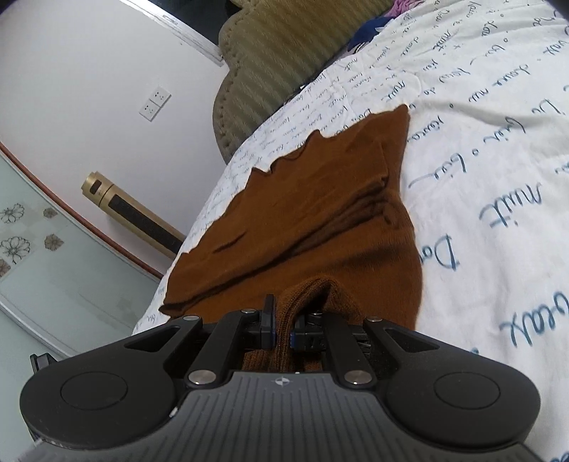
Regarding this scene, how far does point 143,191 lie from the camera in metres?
1.243

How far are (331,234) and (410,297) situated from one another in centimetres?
10.2

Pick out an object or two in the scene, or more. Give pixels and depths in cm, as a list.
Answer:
- gold cylinder (131, 216): 105.1 cm

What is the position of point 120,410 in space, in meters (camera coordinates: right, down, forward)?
(-0.034, 0.036, 0.039)

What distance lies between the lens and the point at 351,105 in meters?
0.372

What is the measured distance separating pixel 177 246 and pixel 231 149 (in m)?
0.536

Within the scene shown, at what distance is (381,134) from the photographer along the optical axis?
231 mm

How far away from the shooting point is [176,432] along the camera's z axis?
0.037m

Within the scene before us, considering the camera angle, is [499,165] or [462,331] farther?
[499,165]

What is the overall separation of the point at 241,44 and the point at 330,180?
4.049ft

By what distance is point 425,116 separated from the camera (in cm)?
21.5

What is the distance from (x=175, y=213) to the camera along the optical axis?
1.324 m

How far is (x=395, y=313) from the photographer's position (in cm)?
12.9

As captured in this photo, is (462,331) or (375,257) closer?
(462,331)

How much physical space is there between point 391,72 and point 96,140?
4.560 feet

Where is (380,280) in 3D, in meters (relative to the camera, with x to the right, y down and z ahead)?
(0.059, 0.025, 0.150)

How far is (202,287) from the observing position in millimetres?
341

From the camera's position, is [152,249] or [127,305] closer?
[127,305]
